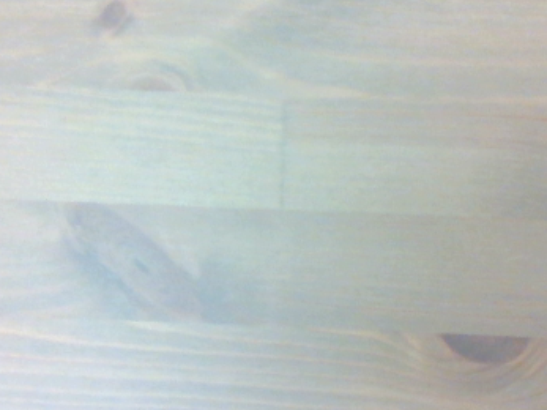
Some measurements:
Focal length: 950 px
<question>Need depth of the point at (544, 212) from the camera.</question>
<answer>37.2 cm</answer>
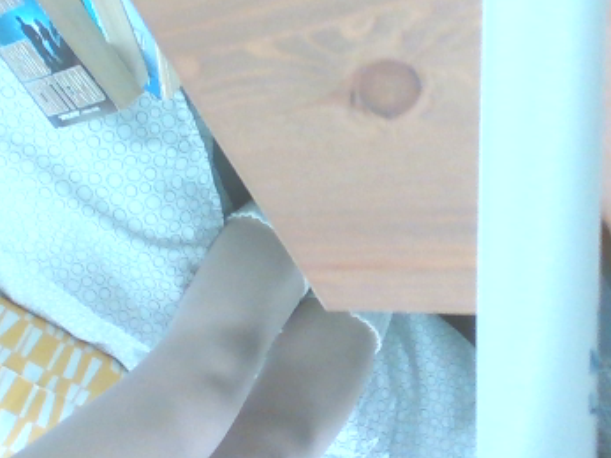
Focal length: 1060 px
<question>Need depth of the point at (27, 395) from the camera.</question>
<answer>152.3 cm</answer>
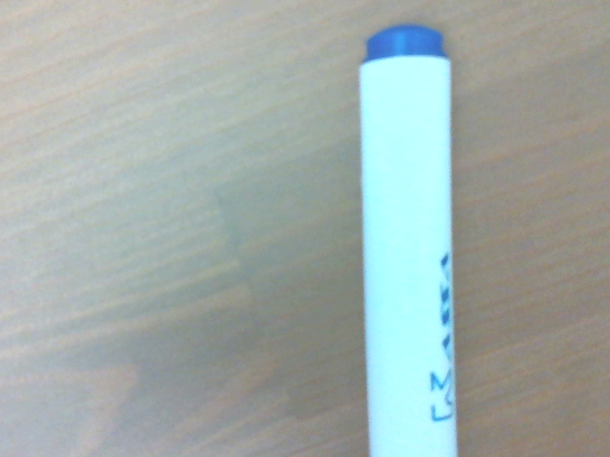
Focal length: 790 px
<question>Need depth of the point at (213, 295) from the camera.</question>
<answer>14.5 cm</answer>
